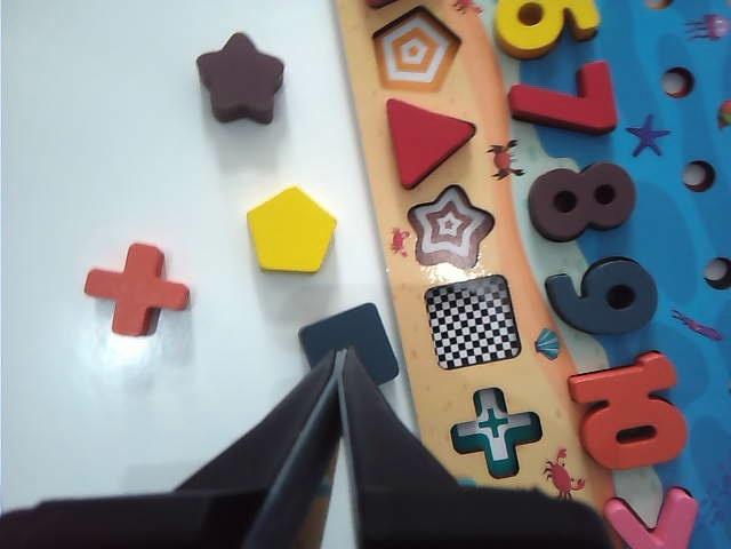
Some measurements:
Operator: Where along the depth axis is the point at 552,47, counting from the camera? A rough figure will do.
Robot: 20 cm
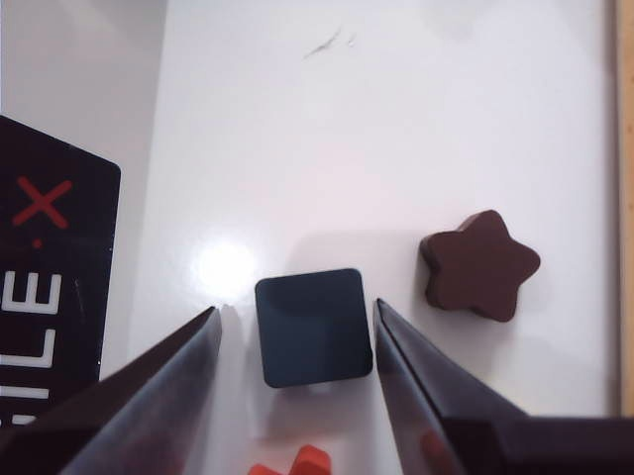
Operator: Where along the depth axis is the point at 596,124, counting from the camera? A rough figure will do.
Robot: 14 cm
